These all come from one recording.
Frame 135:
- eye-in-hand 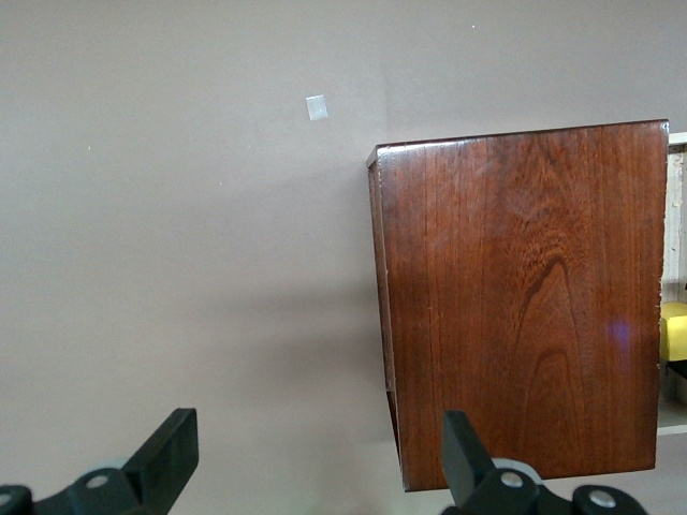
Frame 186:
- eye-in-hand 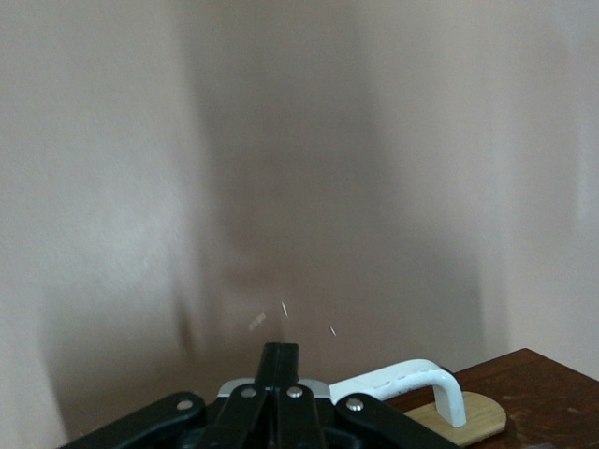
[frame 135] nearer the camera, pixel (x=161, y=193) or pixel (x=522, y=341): Pixel (x=522, y=341).
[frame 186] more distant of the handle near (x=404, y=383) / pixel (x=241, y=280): Pixel (x=241, y=280).
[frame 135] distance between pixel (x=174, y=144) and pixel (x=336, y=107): 224 mm.
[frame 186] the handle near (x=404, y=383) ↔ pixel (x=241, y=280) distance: 155 mm.
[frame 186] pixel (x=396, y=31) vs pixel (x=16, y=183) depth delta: 56 mm.
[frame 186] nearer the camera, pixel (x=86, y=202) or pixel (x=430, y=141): Pixel (x=86, y=202).
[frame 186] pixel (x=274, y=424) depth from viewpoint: 100 mm.
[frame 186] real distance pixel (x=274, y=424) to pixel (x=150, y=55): 253 mm.
